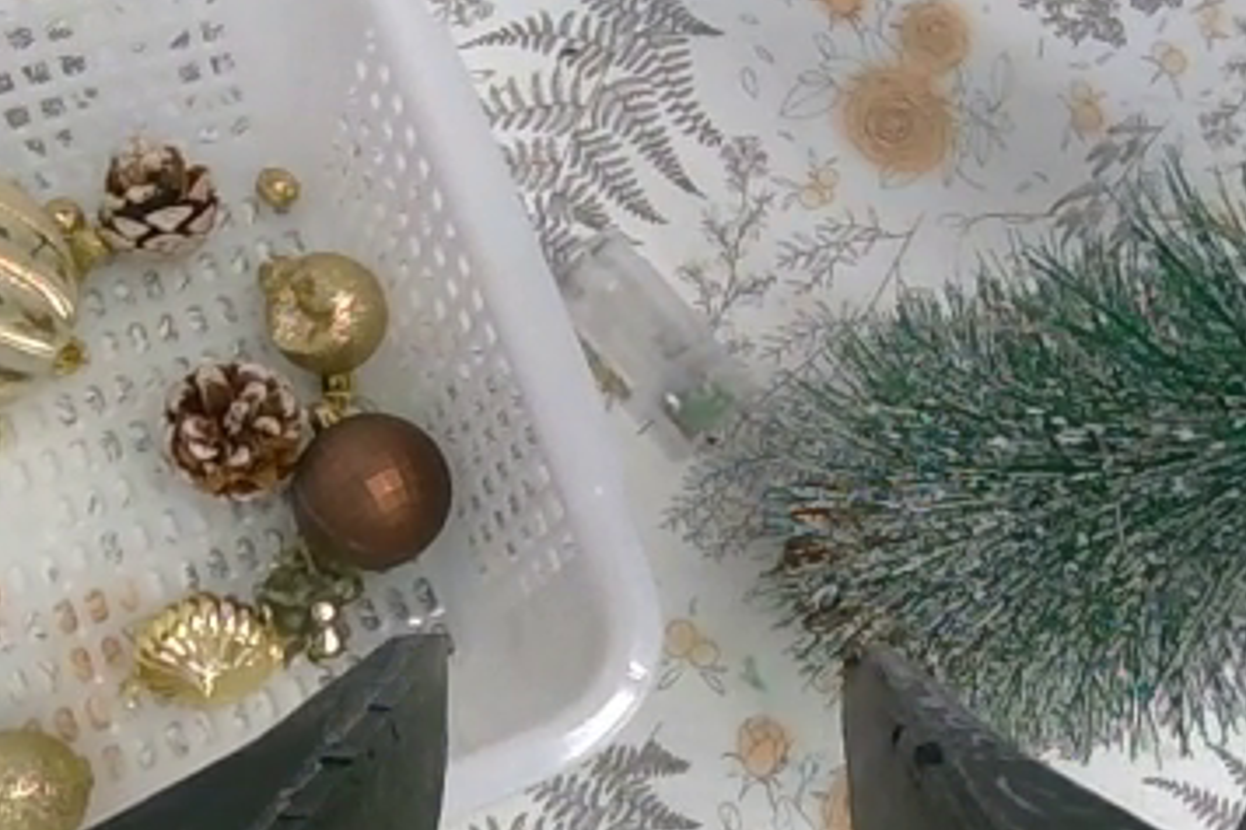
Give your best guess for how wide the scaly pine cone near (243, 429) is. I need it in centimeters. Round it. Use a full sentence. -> The scaly pine cone near (243, 429) is roughly 4 centimeters across.
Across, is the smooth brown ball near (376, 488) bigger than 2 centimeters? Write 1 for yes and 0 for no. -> 1
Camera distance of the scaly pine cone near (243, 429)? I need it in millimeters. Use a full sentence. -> From the viewpoint of this photo, the scaly pine cone near (243, 429) is 405 millimeters away.
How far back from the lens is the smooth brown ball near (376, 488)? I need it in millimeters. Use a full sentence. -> The camera is separated from the smooth brown ball near (376, 488) by 397 millimeters.
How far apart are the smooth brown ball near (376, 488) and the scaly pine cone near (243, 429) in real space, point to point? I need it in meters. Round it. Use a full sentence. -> The 3D distance between the smooth brown ball near (376, 488) and the scaly pine cone near (243, 429) comes to 0.05 meters.
